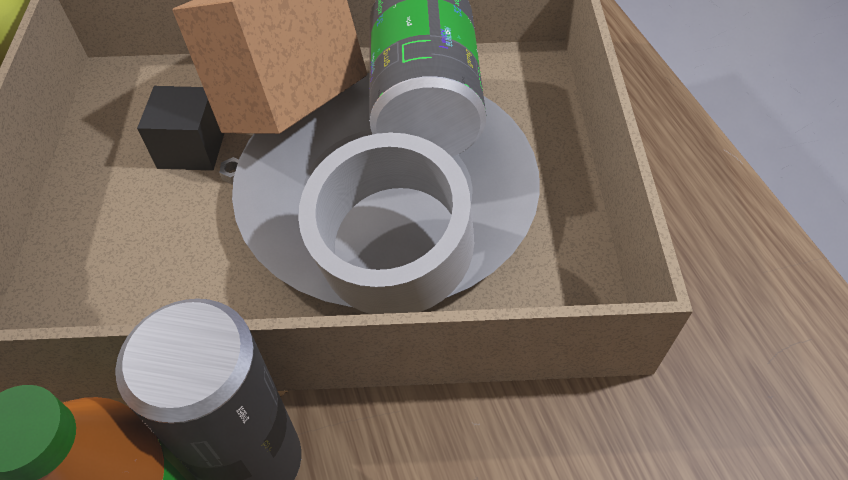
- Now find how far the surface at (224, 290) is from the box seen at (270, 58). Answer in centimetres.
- Approx. 14.7 centimetres.
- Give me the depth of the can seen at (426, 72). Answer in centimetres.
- Approx. 41.8 centimetres.
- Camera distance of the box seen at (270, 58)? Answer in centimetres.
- Approx. 43.1 centimetres.
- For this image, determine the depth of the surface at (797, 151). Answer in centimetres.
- Approx. 140.0 centimetres.
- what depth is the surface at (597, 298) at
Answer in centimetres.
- Approx. 43.5 centimetres.
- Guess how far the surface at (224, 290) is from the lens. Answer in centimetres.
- Approx. 44.1 centimetres.
